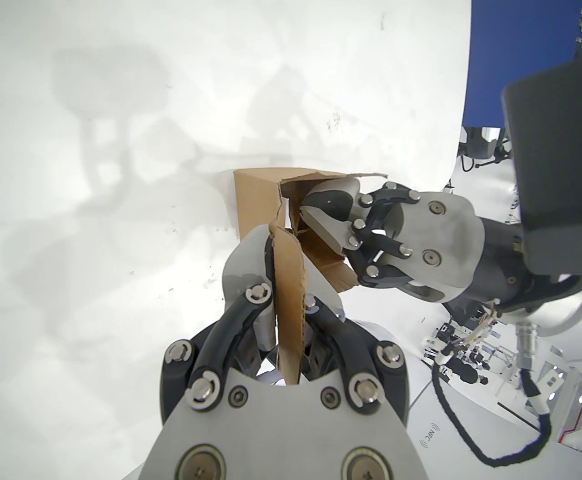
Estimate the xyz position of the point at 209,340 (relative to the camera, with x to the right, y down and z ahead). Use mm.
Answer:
(-24, 31, 70)

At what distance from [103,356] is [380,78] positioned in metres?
0.466

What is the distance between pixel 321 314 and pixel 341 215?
0.101 meters

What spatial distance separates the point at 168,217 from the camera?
19.6cm

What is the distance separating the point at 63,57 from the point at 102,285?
16.9 centimetres

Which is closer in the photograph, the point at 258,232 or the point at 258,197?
the point at 258,232

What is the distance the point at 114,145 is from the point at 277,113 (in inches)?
5.84

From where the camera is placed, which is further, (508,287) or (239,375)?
(508,287)

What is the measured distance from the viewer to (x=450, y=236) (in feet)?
0.443

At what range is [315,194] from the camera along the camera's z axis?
6.18 inches

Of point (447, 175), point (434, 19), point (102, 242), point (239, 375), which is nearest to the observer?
point (239, 375)

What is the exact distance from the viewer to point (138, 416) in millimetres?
259

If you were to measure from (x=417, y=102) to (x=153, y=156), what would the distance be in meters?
0.413

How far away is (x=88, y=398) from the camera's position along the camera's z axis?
8.35 inches

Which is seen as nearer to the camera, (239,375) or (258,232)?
(239,375)

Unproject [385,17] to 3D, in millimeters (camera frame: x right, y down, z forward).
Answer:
(128, -286, 248)

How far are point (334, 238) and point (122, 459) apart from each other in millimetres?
417

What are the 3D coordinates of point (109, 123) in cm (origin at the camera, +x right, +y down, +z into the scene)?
(-12.4, -8.7, 14.7)

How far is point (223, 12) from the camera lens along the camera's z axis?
15.9 cm

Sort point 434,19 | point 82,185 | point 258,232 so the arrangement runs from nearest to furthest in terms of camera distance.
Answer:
point 258,232 < point 82,185 < point 434,19

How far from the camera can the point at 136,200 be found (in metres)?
0.176

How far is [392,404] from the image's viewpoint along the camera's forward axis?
6.0cm

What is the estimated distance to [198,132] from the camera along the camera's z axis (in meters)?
0.184
